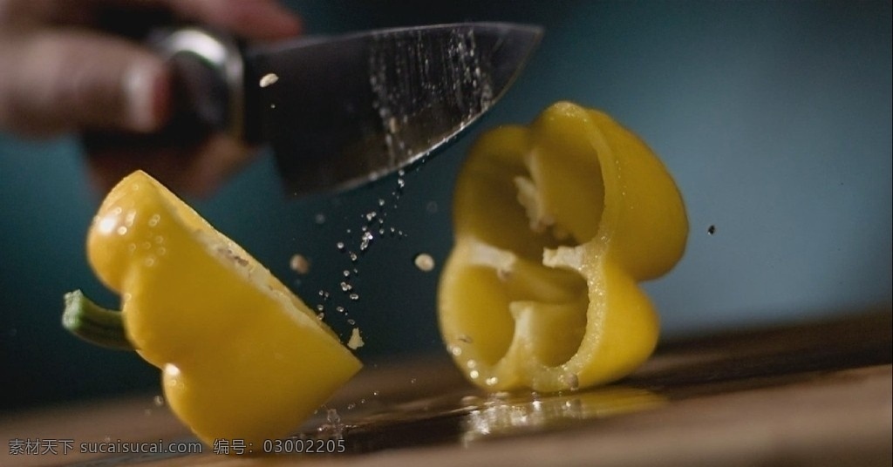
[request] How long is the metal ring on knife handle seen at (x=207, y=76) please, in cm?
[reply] Roughly 4.4 cm at its longest.
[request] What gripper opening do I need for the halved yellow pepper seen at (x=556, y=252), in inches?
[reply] I'd estimate 3.3 in.
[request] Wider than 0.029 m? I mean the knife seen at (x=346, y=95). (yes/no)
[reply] yes
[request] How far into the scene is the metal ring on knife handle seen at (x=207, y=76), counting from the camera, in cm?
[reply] The metal ring on knife handle seen at (x=207, y=76) sits about 43.5 cm away.
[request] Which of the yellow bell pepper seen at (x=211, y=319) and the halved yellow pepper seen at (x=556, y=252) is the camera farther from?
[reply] the halved yellow pepper
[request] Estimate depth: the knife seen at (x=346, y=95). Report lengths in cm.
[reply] That's 41.2 cm.
